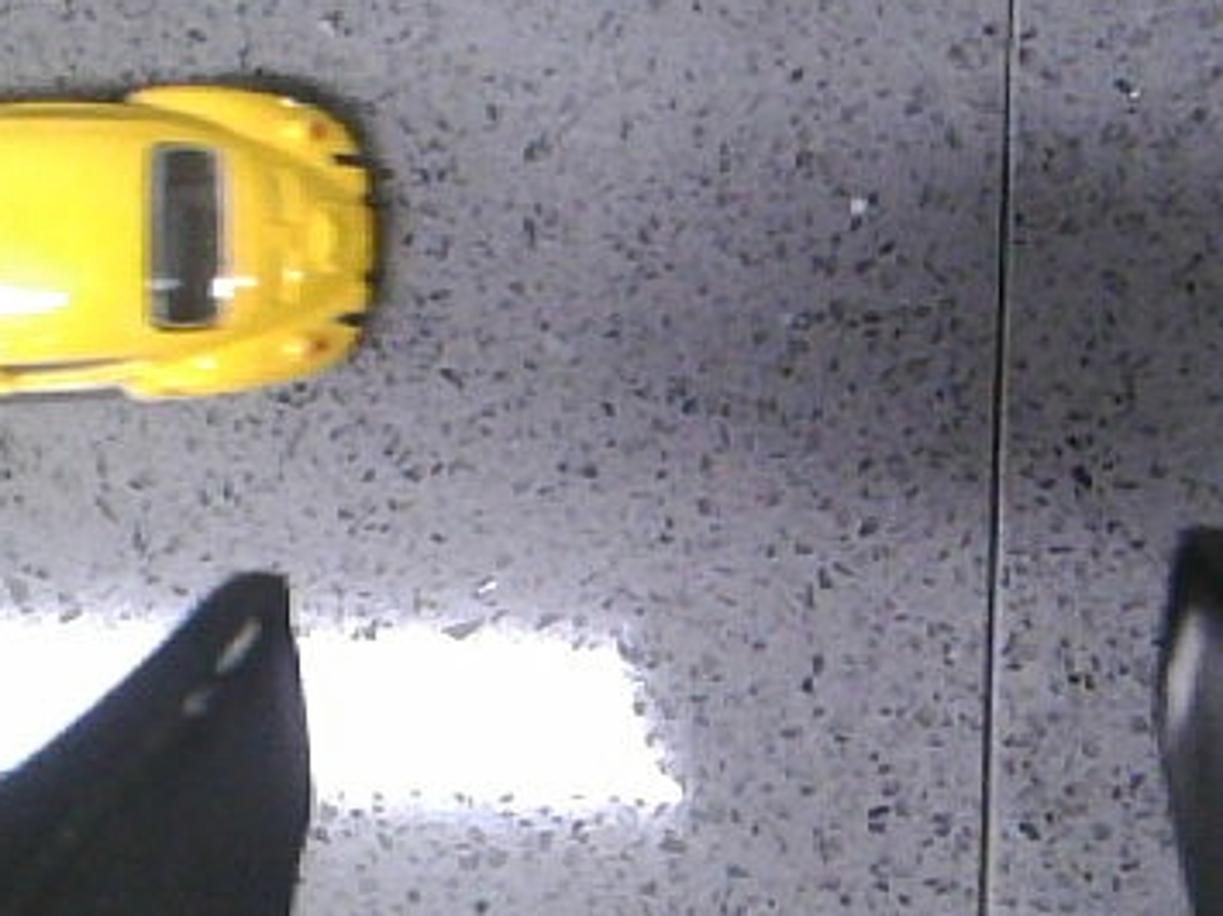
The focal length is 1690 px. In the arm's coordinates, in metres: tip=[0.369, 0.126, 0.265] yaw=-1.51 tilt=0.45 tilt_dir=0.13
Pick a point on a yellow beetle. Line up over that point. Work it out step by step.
Yellow beetle: pixel (160, 242)
Where the gripper would land: (790, 508)
Offset right in the picture ≈ -0.089 m
Offset up in the picture ≈ 0.041 m
Picture right, in the arm's axes = (cos(yaw), sin(yaw)) = (cos(-1.51), sin(-1.51)) = (0.061, -0.998)
Picture up, in the arm's axes = (-sin(yaw), cos(yaw)) = (0.998, 0.061)
Move = offset right × picture right + offset up × picture up = -0.089 × (0.061, -0.998) + 0.041 × (0.998, 0.061) = (0.035, 0.091) m
Target = tip + move = (0.369, 0.126) + (0.035, 0.091) = (0.404, 0.217) m
Length of the move = √(0.035² + 0.091²) = 0.097 m
Already lined up (within 0.02 m)? 0.097 ≥ 0.02, so no
